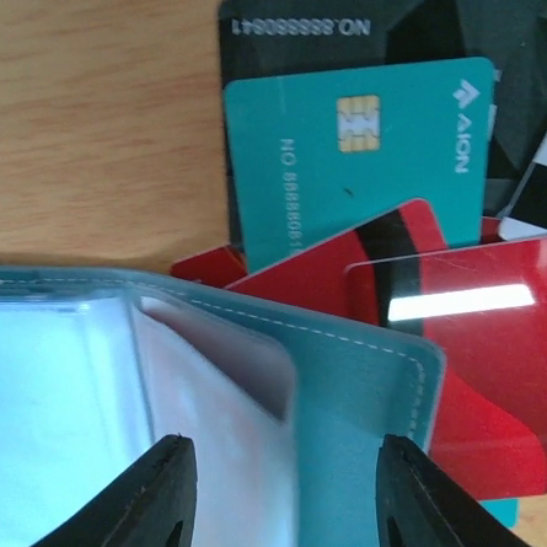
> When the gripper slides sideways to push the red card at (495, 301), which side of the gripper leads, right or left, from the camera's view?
right
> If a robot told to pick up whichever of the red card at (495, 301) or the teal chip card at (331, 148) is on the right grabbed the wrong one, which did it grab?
the teal chip card
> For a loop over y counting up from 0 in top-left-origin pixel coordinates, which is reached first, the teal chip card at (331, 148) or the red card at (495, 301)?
the teal chip card
